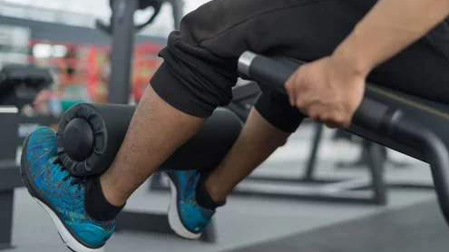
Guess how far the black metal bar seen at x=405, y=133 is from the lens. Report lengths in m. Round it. It's about 1.3 m away.
